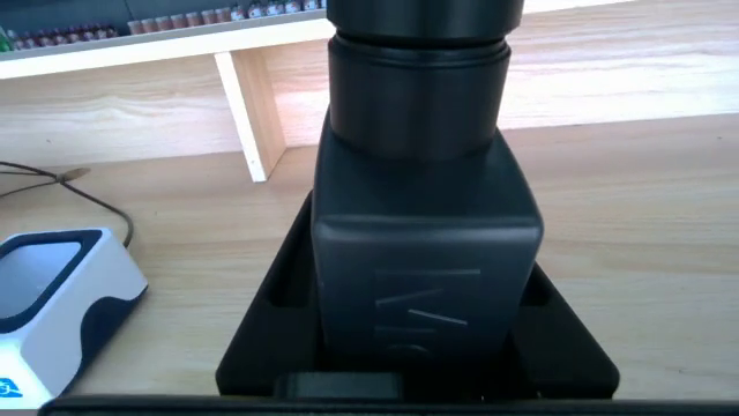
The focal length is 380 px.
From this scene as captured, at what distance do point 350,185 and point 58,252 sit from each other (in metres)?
0.321

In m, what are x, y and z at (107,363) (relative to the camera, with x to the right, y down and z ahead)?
(-0.185, 0.109, 0.265)

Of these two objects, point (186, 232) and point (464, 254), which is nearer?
point (464, 254)

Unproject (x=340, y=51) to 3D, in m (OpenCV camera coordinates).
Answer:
(-0.005, -0.027, 0.065)

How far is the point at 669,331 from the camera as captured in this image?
235 mm

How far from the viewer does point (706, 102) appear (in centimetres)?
47.2

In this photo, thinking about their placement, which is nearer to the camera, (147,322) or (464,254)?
(464,254)

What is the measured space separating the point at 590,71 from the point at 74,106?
65.6 centimetres

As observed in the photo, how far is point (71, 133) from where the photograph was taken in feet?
1.700

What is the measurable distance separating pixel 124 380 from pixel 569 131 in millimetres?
528

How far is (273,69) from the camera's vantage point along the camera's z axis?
496mm

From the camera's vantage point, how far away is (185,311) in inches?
11.85

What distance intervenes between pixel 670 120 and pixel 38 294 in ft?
2.198

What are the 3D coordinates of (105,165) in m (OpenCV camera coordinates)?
(-0.382, -0.064, 0.542)

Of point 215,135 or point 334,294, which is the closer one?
point 334,294

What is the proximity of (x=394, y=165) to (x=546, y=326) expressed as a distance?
45 mm

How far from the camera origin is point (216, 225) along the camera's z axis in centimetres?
39.6

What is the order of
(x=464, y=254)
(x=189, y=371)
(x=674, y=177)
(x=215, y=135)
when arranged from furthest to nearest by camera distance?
(x=215, y=135), (x=674, y=177), (x=189, y=371), (x=464, y=254)

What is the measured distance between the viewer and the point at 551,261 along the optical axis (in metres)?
0.295

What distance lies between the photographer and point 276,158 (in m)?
0.511

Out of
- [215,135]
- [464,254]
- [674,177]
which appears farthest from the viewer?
[215,135]

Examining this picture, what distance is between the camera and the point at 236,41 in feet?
1.330

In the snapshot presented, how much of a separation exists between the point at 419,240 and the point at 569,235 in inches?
12.07
